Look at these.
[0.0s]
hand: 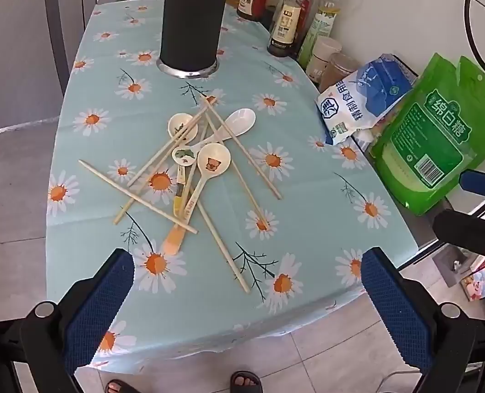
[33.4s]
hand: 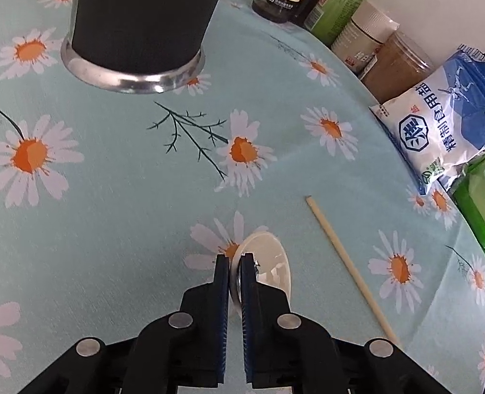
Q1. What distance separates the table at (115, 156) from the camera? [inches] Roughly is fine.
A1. Somewhere near 6 in.

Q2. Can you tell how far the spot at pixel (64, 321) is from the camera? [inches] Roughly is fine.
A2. 4 in from the camera.

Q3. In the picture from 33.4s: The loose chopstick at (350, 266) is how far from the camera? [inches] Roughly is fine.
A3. Its depth is about 7 in.

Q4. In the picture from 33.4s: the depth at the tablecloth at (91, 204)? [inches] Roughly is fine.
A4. I'd estimate 5 in.

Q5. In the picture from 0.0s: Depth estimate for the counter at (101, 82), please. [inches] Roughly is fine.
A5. Somewhere near 17 in.

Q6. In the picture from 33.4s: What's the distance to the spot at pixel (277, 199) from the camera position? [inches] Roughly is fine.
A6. The depth is 7 in.

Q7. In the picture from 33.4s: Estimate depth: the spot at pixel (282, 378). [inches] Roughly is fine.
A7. 3 in or so.

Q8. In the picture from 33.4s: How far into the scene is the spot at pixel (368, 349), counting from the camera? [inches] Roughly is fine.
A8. Estimated at 3 in.

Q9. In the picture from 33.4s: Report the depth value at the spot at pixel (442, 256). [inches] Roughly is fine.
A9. Roughly 9 in.

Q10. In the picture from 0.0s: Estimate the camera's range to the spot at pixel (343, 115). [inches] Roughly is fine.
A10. That's 17 in.

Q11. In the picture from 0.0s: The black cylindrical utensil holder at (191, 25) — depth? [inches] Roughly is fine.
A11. The depth is 15 in.

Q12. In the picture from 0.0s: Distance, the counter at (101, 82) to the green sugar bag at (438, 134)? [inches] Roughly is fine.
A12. approx 21 in

